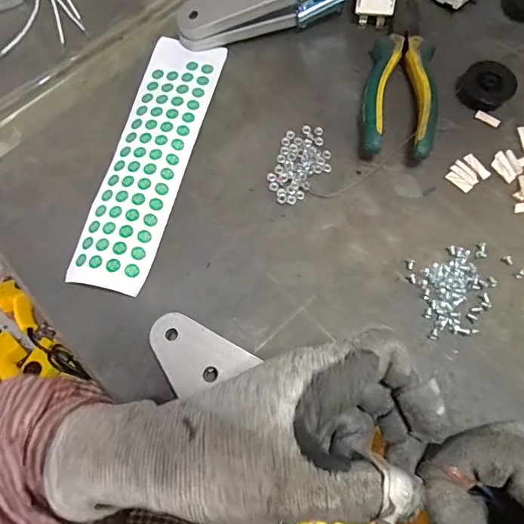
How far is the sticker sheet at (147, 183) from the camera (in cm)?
34.0
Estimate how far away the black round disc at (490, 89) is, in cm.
35.0
